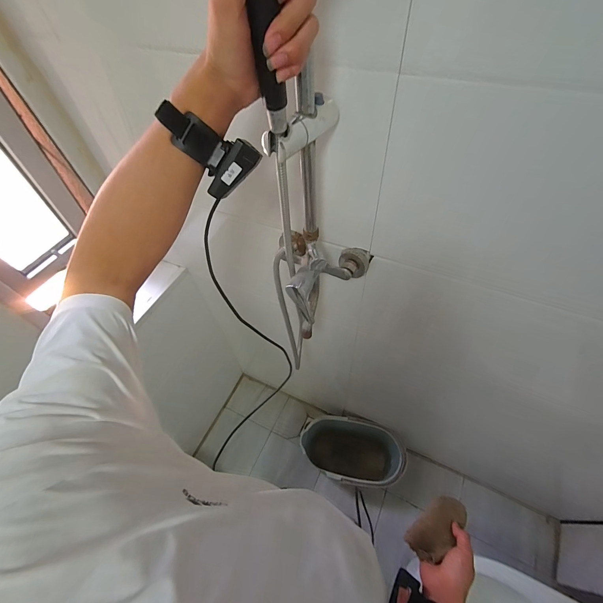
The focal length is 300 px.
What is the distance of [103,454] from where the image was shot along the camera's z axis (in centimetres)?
24.3

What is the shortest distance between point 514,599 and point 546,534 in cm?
46.6

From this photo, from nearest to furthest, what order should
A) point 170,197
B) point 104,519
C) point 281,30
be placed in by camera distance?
1. point 104,519
2. point 281,30
3. point 170,197

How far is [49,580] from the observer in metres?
0.179

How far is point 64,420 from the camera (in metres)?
0.233

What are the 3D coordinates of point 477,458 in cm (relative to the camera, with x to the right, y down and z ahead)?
(98.3, 87.5, 169.7)

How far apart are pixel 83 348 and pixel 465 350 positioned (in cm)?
181.8

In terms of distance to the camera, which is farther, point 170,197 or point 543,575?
point 543,575

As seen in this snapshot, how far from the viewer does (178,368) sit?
1219 mm

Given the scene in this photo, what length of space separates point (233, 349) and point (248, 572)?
1.284 meters

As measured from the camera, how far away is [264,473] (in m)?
1.506

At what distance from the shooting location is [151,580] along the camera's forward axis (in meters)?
0.202

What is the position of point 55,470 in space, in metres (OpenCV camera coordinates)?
(-0.170, 0.117, 0.210)

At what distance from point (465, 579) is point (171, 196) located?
0.709m

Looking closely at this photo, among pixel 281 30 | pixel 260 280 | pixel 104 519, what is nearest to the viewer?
pixel 104 519

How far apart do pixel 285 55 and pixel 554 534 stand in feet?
6.210

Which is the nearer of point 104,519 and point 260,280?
point 104,519

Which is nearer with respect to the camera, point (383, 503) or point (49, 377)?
point (49, 377)

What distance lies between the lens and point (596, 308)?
1.240 m

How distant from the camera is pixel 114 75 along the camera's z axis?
30.01 inches

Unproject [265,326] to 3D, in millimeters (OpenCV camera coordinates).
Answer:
(-141, 99, 1198)

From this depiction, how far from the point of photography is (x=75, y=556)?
0.191m

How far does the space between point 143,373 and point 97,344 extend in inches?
34.10
